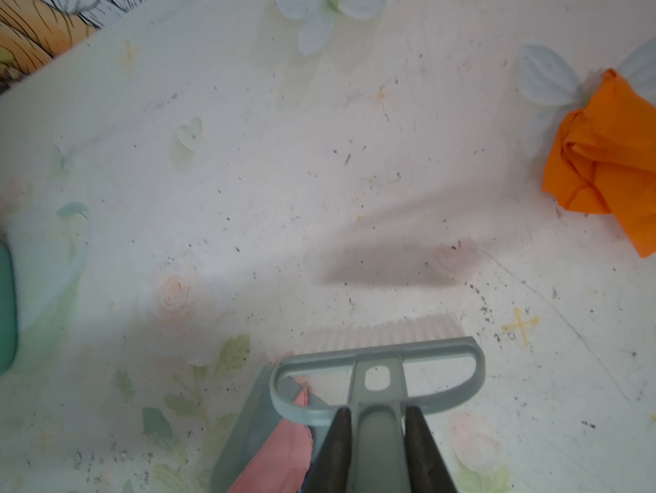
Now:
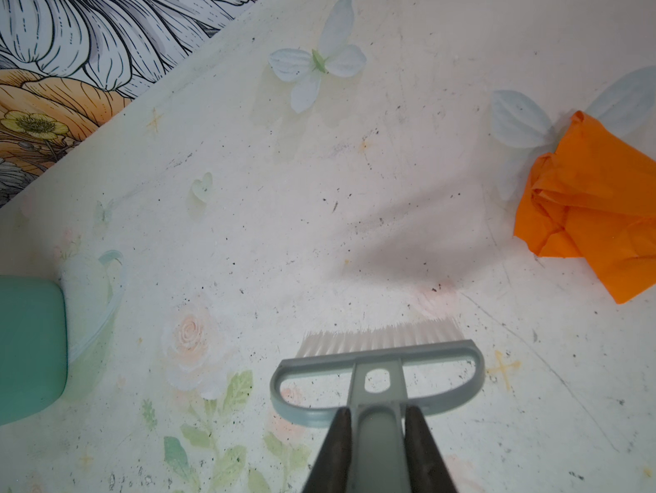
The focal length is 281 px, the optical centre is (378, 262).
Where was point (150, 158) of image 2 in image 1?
[123, 98]
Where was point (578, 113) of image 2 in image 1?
[610, 71]
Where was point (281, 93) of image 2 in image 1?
[287, 32]
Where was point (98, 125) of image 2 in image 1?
[52, 55]
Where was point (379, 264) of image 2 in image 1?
[395, 221]
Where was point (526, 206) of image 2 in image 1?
[555, 161]
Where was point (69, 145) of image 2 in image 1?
[14, 78]
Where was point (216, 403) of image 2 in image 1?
[206, 370]
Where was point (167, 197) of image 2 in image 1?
[146, 144]
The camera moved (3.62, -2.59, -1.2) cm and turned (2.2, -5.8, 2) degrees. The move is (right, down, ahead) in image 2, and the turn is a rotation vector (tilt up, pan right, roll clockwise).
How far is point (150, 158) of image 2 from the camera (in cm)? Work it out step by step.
Match in image 1: (123, 98)
Lens distortion: small, but non-square pixels can throw off triangulation
Depth ≈ 36.9 cm
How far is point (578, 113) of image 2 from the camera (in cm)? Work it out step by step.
Match in image 1: (610, 71)
Lens distortion: small, but non-square pixels can throw off triangulation
Depth ≈ 19.1 cm
